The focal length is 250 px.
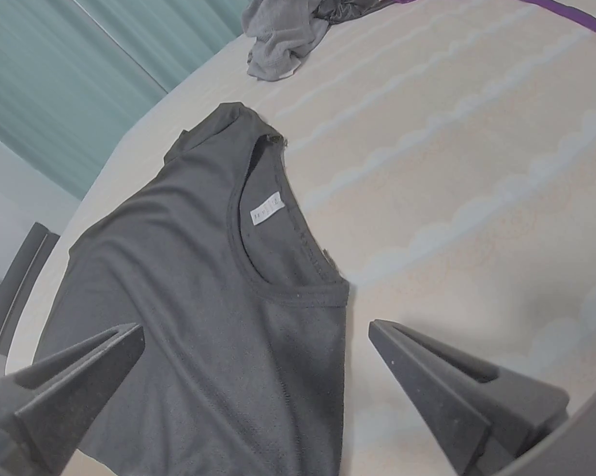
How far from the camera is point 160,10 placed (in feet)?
3.080

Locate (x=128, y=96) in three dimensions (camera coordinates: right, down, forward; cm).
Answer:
(-117.4, -97.7, 132.0)

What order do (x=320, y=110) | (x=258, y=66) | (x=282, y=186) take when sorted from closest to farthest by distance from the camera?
(x=282, y=186), (x=320, y=110), (x=258, y=66)

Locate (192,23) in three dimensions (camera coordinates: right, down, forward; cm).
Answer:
(-57.6, -124.8, 105.2)

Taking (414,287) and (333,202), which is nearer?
(414,287)

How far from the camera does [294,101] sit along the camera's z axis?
0.961 feet

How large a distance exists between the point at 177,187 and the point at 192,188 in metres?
0.045

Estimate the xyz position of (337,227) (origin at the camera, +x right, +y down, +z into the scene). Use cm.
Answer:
(2.7, -0.7, 17.3)

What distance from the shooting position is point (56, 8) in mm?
676

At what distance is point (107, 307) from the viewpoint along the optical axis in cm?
27.0

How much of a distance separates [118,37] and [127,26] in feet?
0.323

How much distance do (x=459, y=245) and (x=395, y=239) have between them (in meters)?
0.036

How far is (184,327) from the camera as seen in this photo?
193 mm

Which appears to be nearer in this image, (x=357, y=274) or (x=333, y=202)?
(x=357, y=274)

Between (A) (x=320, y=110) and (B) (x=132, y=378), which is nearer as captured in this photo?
(B) (x=132, y=378)

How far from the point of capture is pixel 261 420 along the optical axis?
0.422ft

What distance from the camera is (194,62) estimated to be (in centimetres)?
124.0

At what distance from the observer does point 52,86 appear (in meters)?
1.067

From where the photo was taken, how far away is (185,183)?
32.1 centimetres

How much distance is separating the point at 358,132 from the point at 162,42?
5.395 ft

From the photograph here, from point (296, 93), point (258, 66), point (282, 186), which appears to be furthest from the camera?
point (258, 66)

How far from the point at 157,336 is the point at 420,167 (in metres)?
0.255
